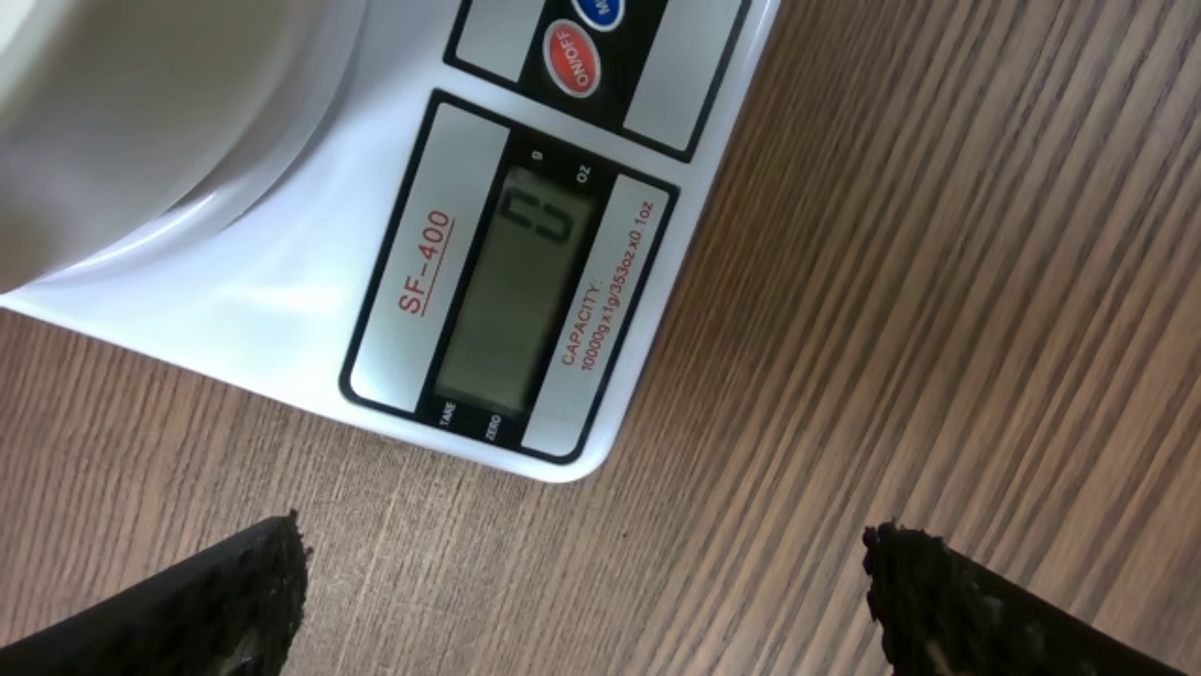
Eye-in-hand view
Operator: how wide is the display, more than 1 centimetre? Answer yes or no.
Robot: Yes
Operator: What's the distance to the display from the camera position in cm? No need to be exact. Tell me briefly.
Robot: Close to 13 centimetres.
Operator: What would the display measure tip to tip in cm? No need to be exact. Tell me briefly.
Robot: 5 centimetres end to end.
